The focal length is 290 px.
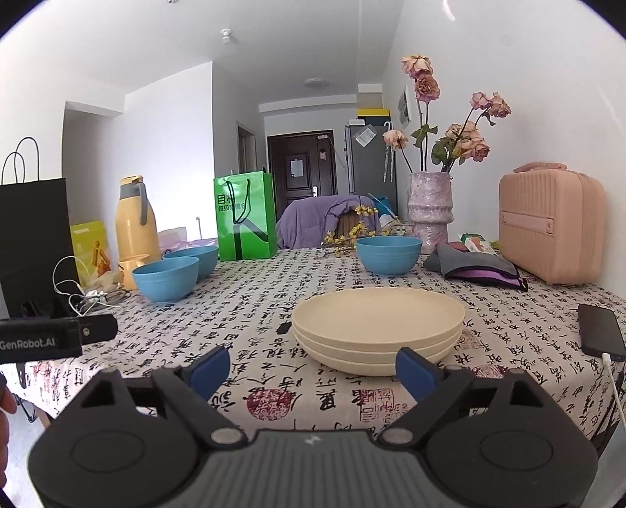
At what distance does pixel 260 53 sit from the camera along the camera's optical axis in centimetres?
243.5

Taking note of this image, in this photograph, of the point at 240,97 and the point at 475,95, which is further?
the point at 240,97

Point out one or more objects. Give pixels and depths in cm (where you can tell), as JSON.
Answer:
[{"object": "lone bowl", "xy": [388, 254], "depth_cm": 54.5}, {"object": "phone", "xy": [601, 332]}]

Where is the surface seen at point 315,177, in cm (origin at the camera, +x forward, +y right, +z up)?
(484.1, 1.9, 181.5)

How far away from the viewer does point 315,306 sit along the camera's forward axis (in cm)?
36.2

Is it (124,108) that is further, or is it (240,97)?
(240,97)

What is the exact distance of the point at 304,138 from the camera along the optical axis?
4.642m

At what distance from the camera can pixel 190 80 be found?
2506 millimetres

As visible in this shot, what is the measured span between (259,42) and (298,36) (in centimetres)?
40.1

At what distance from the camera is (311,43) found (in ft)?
7.577

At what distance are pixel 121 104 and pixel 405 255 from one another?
4.008m

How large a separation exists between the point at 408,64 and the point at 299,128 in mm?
4613

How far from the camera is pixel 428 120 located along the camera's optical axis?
5.276 feet

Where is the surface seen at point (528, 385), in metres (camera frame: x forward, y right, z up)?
(0.068, 0.066, -0.032)

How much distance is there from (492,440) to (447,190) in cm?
80.5

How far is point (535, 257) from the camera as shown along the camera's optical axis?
47.7 centimetres

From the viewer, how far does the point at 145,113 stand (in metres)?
2.648

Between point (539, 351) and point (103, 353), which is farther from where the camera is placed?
point (103, 353)
